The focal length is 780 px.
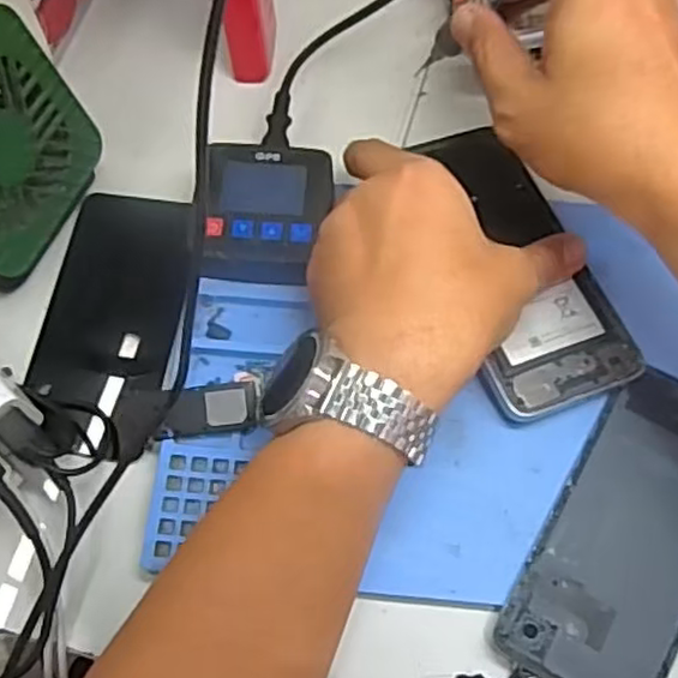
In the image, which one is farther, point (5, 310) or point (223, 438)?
point (5, 310)

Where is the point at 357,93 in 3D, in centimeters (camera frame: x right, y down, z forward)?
(1.1, -14.5, 48.4)

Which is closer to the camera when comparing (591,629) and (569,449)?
(591,629)

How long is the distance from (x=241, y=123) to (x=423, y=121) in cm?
10.8

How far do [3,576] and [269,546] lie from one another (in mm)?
165

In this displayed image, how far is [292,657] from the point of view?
0.937ft

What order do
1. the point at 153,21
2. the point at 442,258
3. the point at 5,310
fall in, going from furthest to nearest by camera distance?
the point at 153,21
the point at 5,310
the point at 442,258

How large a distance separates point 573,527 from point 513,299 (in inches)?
4.35

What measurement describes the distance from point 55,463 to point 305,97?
258mm

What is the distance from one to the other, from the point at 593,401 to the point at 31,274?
301 mm

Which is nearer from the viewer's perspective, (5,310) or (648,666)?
(648,666)

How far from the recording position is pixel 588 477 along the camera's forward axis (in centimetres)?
37.0

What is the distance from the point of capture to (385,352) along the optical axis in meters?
0.30

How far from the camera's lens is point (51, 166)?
1.360 ft

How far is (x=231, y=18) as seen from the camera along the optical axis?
45.5cm

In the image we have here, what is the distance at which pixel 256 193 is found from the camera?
16.03 inches

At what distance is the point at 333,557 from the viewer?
29.4cm

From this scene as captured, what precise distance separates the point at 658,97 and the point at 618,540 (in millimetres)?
190

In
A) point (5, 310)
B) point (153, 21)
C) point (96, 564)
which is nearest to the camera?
point (96, 564)

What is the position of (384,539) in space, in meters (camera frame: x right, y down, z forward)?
(0.021, 0.093, 0.355)

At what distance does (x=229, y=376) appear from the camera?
39.4 centimetres

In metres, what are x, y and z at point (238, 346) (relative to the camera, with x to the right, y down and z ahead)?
(-0.051, 0.004, 0.396)

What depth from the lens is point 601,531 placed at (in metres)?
0.36
